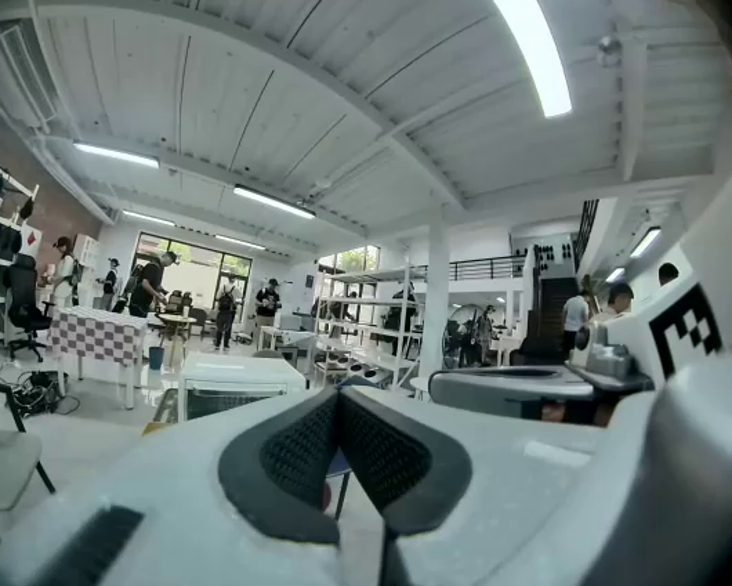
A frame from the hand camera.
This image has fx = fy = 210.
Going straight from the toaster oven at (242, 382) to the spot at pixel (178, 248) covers 542 cm.
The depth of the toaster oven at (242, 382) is 57 cm.
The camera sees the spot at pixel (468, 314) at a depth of 224 cm.
